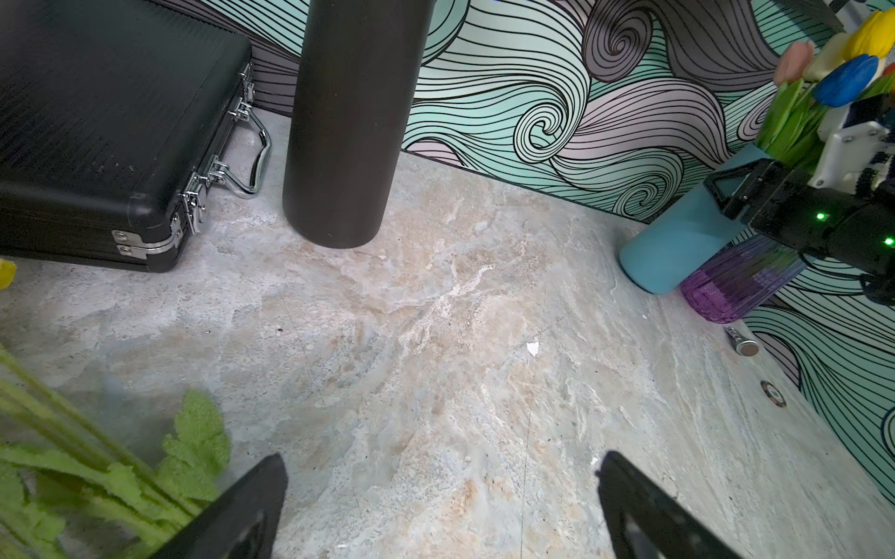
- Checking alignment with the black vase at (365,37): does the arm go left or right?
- left
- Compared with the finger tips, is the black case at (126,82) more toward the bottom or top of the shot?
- top
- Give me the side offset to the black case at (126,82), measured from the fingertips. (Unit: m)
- 0.260m to the left
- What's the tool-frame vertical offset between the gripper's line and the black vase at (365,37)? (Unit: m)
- 0.130m up
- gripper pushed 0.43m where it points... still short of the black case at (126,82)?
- nope
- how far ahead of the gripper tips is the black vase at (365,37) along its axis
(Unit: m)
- 0.187m
